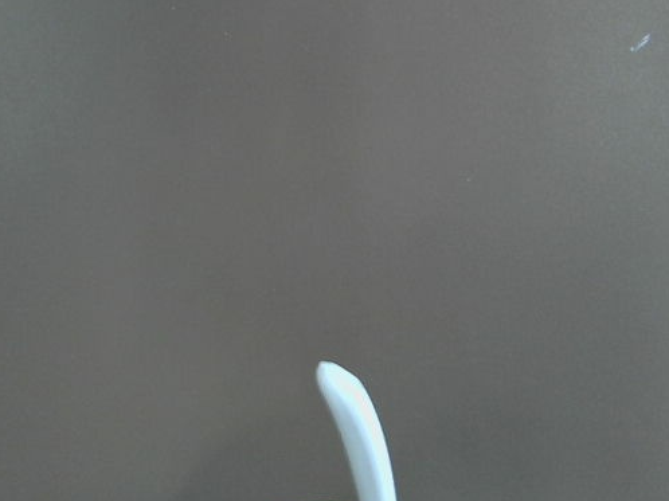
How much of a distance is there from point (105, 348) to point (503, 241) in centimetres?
19.6

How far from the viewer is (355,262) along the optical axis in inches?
11.25

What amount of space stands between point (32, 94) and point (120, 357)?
0.161 m

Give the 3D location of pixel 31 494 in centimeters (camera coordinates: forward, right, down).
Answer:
(29.9, -14.5, 11.7)

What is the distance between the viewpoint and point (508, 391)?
26.0 cm

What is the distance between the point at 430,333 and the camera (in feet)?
0.892

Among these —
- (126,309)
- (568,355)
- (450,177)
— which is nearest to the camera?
(568,355)

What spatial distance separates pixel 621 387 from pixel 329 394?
0.119m

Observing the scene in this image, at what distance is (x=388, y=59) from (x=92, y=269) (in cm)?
18.3

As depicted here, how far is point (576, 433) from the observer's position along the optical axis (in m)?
0.251

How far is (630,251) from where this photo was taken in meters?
0.260

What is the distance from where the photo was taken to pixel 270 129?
0.309 meters

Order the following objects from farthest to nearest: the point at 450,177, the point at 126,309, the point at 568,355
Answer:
the point at 126,309, the point at 450,177, the point at 568,355

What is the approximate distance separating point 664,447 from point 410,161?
15.7 cm

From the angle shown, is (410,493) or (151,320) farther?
(151,320)

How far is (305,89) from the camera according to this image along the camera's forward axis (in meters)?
0.309

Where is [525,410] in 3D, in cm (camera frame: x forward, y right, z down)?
(25.7, 7.8, 6.6)

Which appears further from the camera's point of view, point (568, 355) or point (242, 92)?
point (242, 92)

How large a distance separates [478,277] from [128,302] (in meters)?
0.169

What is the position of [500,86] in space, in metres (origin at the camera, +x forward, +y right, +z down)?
(0.287, 0.077, -0.076)

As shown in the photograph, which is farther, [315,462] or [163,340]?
[163,340]

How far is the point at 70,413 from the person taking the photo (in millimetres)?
303

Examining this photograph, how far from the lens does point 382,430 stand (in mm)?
268
